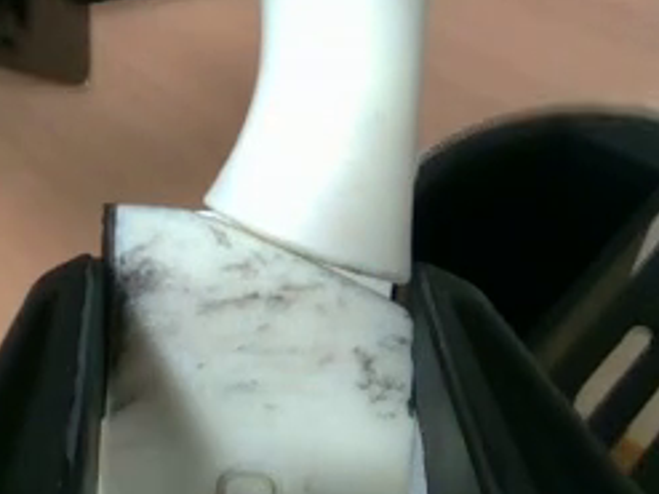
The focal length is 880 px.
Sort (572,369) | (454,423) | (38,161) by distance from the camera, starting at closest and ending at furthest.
1. (454,423)
2. (572,369)
3. (38,161)

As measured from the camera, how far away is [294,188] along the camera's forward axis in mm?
125

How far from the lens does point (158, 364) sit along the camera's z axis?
12.0 cm

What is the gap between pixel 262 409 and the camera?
0.397 ft

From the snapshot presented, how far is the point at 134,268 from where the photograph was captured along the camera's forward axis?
0.12m

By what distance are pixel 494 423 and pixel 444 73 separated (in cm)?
58.2

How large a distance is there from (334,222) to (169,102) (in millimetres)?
564

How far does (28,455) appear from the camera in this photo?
0.09 m

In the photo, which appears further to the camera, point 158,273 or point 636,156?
point 636,156

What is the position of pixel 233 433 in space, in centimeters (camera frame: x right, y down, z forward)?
(-1.4, 2.6, 12.0)

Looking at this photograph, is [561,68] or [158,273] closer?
[158,273]

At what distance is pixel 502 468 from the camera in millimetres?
95

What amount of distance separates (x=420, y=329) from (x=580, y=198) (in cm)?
19.2

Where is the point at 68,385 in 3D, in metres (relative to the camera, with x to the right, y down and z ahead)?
(-0.030, 0.016, 0.097)

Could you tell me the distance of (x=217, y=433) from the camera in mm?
120

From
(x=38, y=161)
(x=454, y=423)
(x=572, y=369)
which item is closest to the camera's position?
(x=454, y=423)

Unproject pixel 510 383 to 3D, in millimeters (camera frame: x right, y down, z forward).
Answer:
(21, 16, 109)

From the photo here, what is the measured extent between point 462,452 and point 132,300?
5.0 cm

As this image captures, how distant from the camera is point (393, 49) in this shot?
12.9cm

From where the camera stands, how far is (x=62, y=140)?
0.64m

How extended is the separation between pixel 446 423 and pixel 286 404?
0.082 feet

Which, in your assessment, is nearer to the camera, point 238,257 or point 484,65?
point 238,257

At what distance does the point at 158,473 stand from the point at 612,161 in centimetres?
22.5
